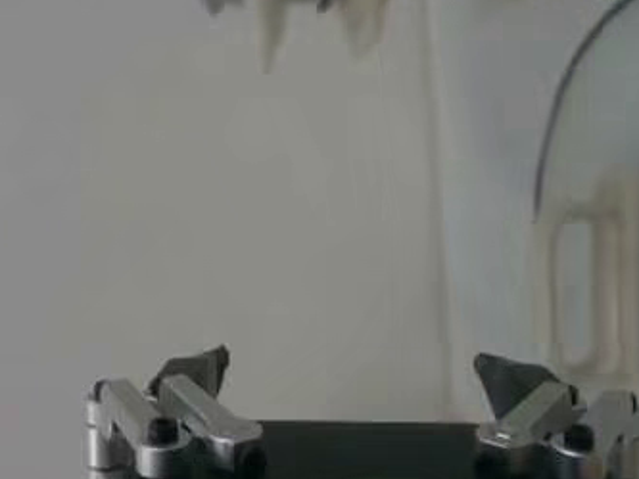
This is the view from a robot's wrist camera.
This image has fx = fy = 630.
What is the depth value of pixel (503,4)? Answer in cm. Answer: 46.3
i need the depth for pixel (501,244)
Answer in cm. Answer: 53.1
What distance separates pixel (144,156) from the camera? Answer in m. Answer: 0.667
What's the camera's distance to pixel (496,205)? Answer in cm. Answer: 53.1
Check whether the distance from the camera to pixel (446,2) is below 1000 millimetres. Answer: Yes
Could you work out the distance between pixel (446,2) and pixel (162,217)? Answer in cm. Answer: 36.3
